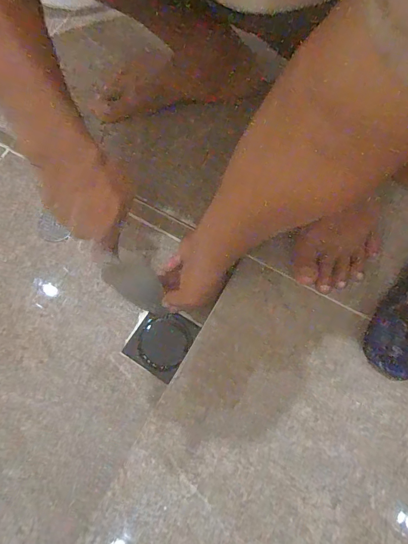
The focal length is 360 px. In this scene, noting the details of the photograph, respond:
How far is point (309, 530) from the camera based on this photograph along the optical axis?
1.297 feet

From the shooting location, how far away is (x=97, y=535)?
15.79 inches

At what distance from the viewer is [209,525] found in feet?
1.317

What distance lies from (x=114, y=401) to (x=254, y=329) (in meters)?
0.238

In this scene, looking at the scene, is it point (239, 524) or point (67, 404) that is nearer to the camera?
point (239, 524)

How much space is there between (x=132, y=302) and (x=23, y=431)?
242mm

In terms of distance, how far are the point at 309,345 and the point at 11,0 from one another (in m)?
0.470

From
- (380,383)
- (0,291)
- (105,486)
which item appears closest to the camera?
(380,383)

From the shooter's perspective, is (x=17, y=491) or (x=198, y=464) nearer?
(x=198, y=464)

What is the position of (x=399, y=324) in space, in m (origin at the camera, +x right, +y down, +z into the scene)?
(0.239, 0.065, 0.439)

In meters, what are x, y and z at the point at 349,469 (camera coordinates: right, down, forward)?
(0.167, 0.227, 0.413)

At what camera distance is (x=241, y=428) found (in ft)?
1.408

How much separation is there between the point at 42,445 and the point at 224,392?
0.284 meters

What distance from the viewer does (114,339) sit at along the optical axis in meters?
0.559

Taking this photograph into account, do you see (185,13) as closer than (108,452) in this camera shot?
Yes

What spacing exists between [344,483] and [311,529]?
0.061 meters

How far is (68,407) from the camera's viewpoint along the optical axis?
52.5 cm

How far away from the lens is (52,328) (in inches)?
22.33

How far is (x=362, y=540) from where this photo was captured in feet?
1.286

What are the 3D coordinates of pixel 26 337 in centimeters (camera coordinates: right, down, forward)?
(-28.0, 10.3, 56.4)

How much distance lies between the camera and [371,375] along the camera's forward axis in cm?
44.6

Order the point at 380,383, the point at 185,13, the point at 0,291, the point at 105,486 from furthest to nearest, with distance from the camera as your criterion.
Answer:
the point at 0,291, the point at 105,486, the point at 380,383, the point at 185,13

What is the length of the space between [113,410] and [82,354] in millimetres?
97
